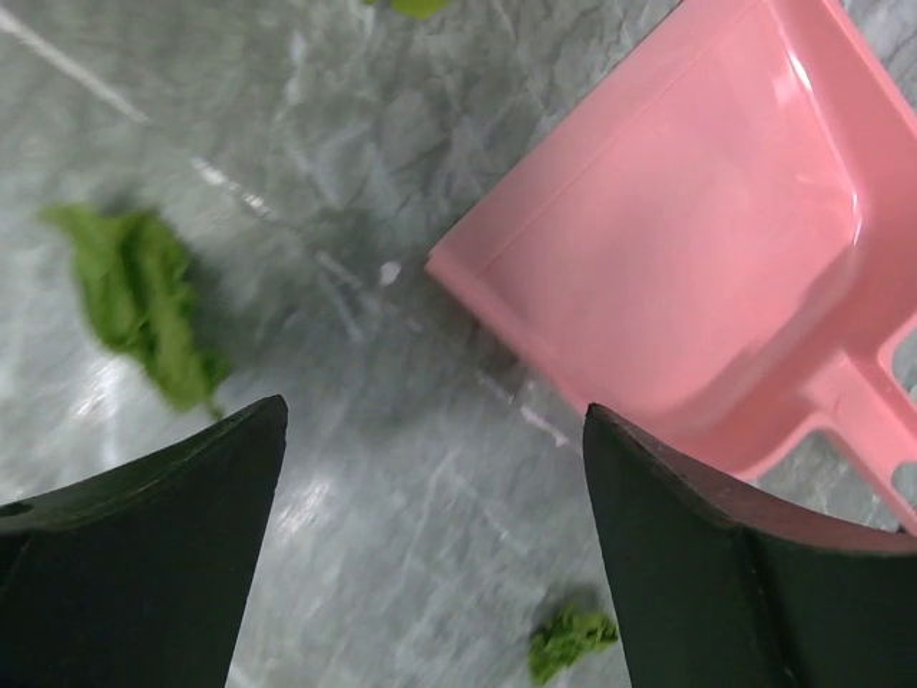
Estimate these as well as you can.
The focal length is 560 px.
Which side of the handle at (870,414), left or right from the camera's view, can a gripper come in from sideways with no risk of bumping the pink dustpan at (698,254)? Right
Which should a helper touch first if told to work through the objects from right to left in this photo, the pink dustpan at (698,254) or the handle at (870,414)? The handle
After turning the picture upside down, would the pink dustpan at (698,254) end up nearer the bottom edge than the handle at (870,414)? Yes
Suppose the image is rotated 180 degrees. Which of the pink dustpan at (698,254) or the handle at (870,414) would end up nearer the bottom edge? The pink dustpan
